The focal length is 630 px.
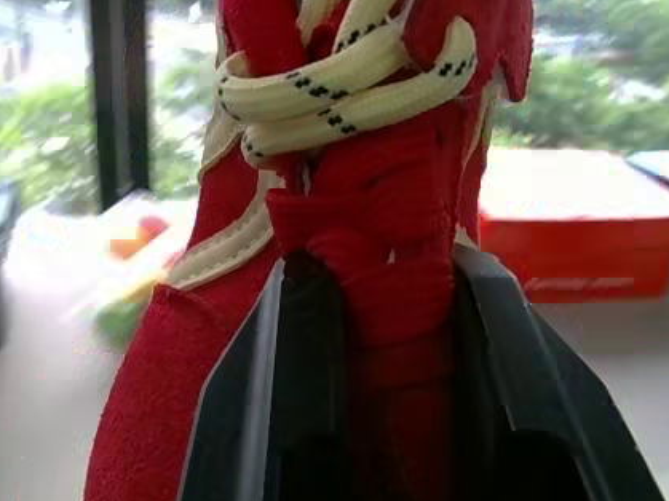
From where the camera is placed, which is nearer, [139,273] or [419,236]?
[419,236]

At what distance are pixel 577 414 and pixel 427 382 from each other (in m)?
0.018

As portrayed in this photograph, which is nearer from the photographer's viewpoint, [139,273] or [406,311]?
[406,311]

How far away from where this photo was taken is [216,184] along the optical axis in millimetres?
107

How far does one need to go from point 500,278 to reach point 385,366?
18 mm

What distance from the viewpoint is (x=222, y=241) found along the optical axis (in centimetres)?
10.2

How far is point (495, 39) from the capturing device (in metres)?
0.081

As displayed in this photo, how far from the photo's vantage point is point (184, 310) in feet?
0.323

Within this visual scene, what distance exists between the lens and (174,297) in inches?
4.00

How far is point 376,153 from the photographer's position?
3.13 inches

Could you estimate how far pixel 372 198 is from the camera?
0.079 metres

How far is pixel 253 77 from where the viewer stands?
89 millimetres

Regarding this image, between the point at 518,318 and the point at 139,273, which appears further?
the point at 139,273

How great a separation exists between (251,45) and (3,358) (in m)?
0.384

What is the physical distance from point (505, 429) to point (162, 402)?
5.1 cm

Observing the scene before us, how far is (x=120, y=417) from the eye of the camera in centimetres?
9.5

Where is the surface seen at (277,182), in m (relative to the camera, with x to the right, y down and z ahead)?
(-0.009, -0.010, 0.095)

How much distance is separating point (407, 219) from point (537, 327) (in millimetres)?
20

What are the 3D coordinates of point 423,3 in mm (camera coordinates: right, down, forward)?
(11, -31, 78)

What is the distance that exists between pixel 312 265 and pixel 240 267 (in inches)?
0.76

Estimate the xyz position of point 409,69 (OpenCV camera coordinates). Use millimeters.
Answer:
(9, -23, 79)
